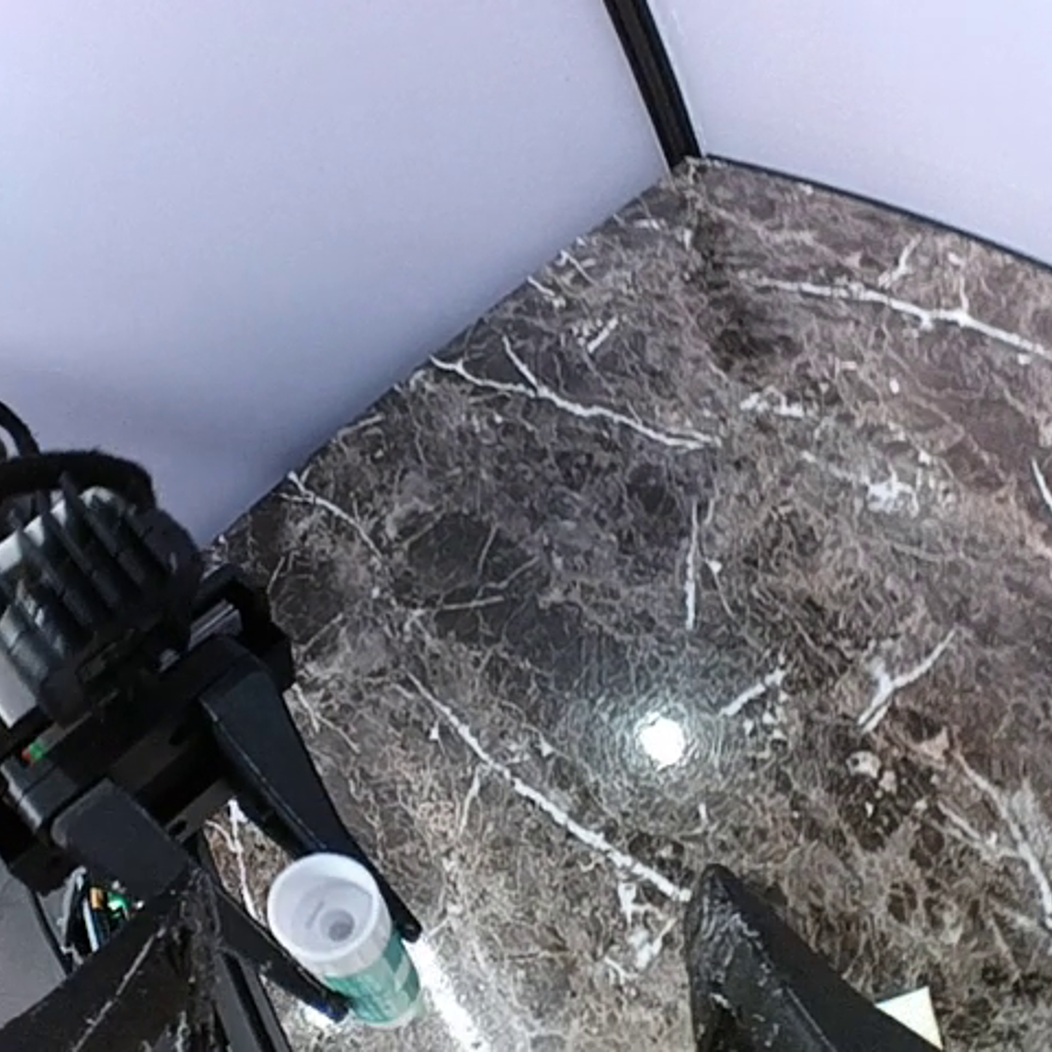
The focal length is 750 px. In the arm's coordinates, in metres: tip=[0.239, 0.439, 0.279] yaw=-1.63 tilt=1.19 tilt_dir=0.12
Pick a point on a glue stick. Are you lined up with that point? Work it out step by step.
Glue stick: pixel (329, 919)
Where the gripper would land if it went straight down: (704, 995)
Gap right in the picture ≈ -0.047 m
Gap up in the picture ≈ 0.009 m
Picture right, in the arm's axes = (cos(yaw), sin(yaw)) = (cos(-1.63), sin(-1.63)) = (-0.059, -0.998)
Picture up, in the arm's axes = (-sin(yaw), cos(yaw)) = (0.998, -0.059)
Move = gap right · picture right + gap up · picture up = -0.047 · (-0.059, -0.998) + 0.009 · (0.998, -0.059) = (0.012, 0.046) m
New position = tip + move = (0.239, 0.439) + (0.012, 0.046) = (0.251, 0.485) m
Length of the move = √(0.012² + 0.046²) = 0.048 m
Lined up (within 0.02 m)? 0.048 ≥ 0.02, so no
